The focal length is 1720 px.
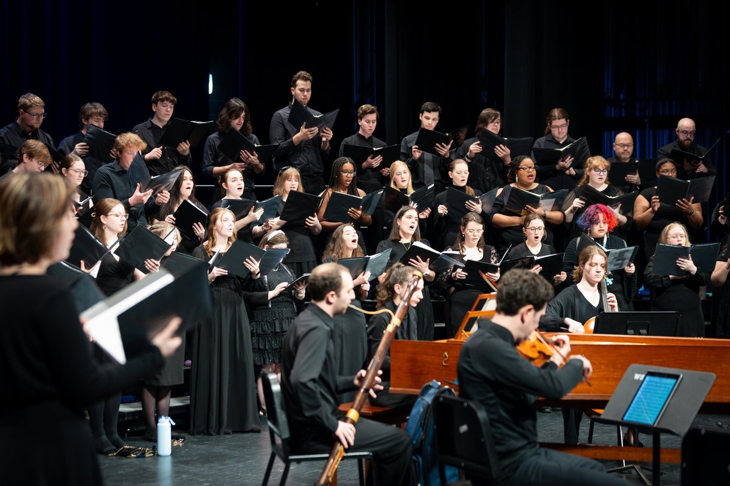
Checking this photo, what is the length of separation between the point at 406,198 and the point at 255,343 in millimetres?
2207

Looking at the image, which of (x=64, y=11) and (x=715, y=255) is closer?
(x=715, y=255)

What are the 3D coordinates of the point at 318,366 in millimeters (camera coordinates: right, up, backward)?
(-197, -524, -7270)

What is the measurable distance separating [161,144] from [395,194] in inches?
77.6

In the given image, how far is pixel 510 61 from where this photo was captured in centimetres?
1964

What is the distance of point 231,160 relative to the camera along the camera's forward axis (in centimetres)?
1456

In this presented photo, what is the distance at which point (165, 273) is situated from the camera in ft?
15.5

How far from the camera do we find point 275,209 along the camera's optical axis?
13.2 meters

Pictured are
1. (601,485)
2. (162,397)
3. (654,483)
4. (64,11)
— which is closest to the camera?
(601,485)

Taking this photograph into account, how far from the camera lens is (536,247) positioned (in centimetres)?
1364

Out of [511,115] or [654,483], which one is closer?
[654,483]

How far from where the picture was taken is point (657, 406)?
6.79 m

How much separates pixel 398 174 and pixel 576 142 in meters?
1.86

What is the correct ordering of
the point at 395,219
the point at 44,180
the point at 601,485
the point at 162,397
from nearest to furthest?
1. the point at 44,180
2. the point at 601,485
3. the point at 162,397
4. the point at 395,219

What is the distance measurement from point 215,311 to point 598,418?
17.2 feet

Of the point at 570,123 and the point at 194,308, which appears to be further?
the point at 570,123

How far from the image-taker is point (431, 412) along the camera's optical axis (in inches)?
286

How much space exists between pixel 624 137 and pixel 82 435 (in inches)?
501

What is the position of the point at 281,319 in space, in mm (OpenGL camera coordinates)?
(-618, -569, -12800)

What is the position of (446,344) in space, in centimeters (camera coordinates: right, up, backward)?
(41, -51, -871)

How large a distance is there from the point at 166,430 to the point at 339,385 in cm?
302

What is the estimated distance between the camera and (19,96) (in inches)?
655

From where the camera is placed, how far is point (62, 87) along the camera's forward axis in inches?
684
